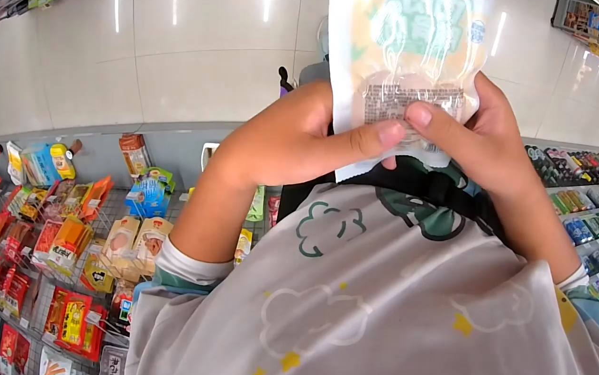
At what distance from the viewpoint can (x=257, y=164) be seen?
0.706 feet

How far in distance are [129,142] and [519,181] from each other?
58.82 inches

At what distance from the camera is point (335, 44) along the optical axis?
0.160 metres

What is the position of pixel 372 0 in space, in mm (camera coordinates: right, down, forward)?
(37, -109, 141)

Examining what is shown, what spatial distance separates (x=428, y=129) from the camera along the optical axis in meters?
0.170

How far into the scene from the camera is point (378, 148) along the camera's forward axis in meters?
0.178

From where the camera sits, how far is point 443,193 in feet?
0.839

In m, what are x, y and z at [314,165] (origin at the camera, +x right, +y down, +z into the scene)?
(0.010, -0.015, 0.196)

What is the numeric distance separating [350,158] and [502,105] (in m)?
0.123

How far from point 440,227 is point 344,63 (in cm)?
16.1

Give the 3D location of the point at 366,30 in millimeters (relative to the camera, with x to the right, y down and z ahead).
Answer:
(36, -93, 152)

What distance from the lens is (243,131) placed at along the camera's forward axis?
0.231m

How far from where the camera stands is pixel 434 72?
16.3 centimetres

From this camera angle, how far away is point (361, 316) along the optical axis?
174 mm

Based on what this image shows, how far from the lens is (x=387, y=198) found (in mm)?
258
